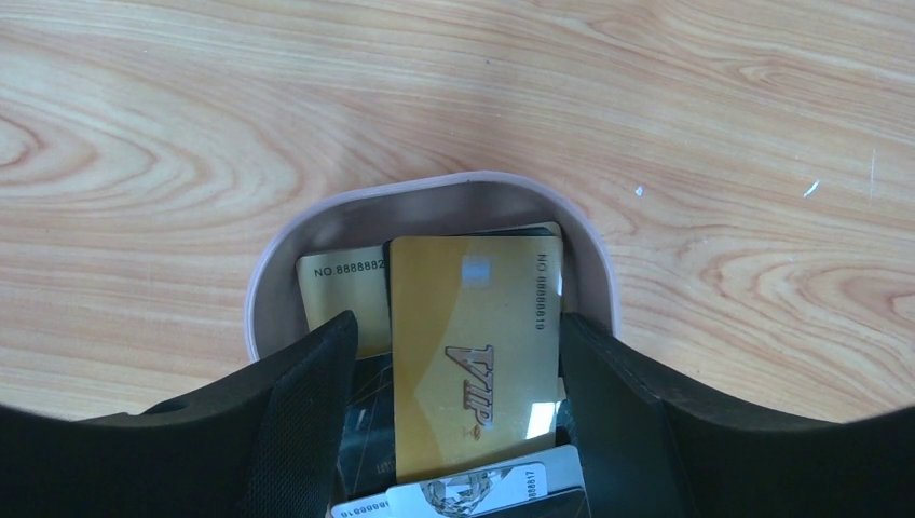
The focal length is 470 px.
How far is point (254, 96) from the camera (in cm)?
15.4
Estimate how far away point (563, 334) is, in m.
0.144
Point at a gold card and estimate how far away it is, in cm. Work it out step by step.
Pixel: (475, 285)
Endpoints: (474, 236), (479, 465)
Apparent size = √((479 − 474)² + (465 − 236)²) = 229 px
Physical size ≈ 7.4 cm
Distance from the camera = focal length × physical size / apparent size = 470 × 7.4 / 229 = 15.2 cm
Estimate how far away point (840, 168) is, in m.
0.167
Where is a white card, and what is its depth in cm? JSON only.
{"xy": [472, 493], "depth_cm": 15.2}
